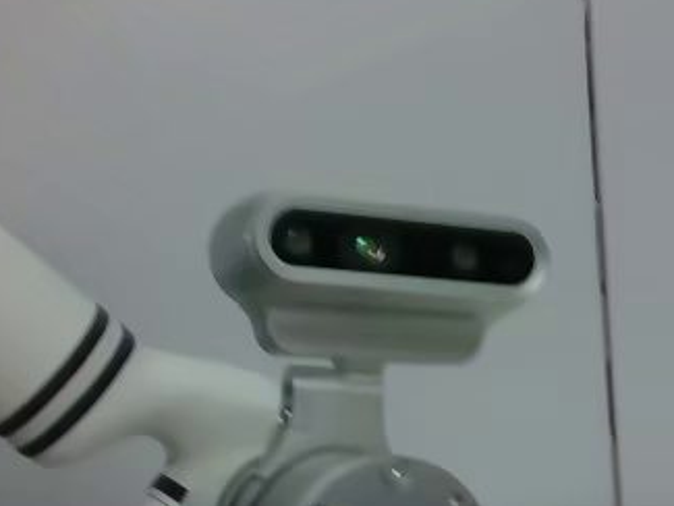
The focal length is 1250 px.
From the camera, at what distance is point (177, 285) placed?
75.5 cm

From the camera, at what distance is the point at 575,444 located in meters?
0.753

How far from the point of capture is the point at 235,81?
739 mm

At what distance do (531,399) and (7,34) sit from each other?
0.370 meters

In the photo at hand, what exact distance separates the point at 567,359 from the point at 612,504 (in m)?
0.097

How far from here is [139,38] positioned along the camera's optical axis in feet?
2.429

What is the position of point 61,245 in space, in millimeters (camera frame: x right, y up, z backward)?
(-162, 4, -761)

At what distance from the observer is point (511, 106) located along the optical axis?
72.7cm

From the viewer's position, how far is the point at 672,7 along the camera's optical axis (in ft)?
2.329

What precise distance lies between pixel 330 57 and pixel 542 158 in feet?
0.443

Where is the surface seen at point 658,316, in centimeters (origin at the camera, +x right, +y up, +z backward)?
(19.1, -3.7, -73.5)

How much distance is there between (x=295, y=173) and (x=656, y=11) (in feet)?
0.740

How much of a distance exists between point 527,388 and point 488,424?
32mm

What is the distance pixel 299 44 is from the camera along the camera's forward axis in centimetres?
73.4

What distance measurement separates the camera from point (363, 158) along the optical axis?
0.738m

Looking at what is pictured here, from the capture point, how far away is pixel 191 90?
742 millimetres

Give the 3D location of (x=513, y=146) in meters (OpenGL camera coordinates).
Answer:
(0.102, 0.062, -0.730)
